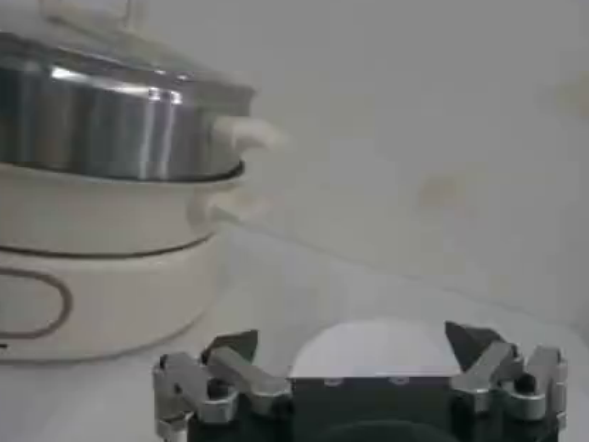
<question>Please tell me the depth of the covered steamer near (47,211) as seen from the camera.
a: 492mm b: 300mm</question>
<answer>b: 300mm</answer>
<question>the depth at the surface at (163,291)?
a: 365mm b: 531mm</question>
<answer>a: 365mm</answer>
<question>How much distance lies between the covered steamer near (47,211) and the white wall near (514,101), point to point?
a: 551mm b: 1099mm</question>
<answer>a: 551mm</answer>
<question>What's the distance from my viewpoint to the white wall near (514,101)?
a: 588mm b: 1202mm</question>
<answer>a: 588mm</answer>
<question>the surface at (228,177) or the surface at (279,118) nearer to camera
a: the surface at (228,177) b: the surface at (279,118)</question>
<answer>a: the surface at (228,177)</answer>
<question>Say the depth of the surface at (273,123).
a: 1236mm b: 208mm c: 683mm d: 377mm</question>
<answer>c: 683mm</answer>
